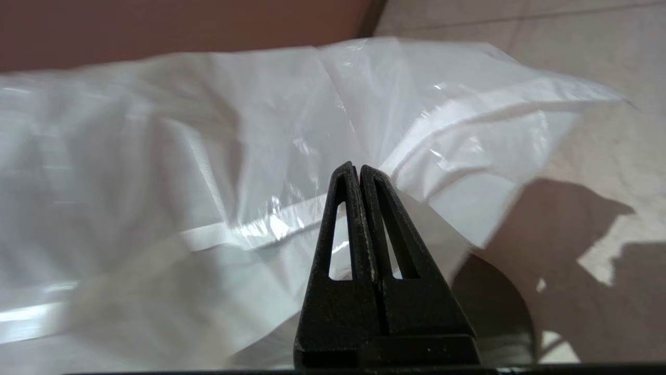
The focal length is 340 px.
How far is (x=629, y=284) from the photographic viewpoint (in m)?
0.33

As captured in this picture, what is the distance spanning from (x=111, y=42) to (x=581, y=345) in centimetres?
67.1

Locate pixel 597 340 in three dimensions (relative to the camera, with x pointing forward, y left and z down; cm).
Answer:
(33.1, -26.3, 15.2)

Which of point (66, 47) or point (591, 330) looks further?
point (66, 47)

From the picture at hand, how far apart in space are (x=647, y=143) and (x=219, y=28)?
573 mm

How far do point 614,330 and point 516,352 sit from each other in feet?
0.30

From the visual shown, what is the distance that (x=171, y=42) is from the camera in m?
0.50

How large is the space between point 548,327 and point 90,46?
65.8 cm

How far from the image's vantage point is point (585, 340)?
0.34m

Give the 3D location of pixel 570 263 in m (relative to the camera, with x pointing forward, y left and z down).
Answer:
(0.365, -0.259, 0.083)

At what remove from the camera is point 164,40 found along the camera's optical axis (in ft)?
1.62

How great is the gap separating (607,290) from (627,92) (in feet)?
0.68

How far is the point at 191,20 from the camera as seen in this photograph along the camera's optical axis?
0.51 metres

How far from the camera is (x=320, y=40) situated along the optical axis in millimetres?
648

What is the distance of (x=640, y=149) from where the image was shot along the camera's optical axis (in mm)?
337

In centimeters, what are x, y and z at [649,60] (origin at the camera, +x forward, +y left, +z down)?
(34.1, -32.3, -13.0)

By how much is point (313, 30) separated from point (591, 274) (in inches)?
22.34

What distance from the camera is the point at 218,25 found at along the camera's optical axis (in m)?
0.53

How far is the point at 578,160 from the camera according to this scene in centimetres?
38.0
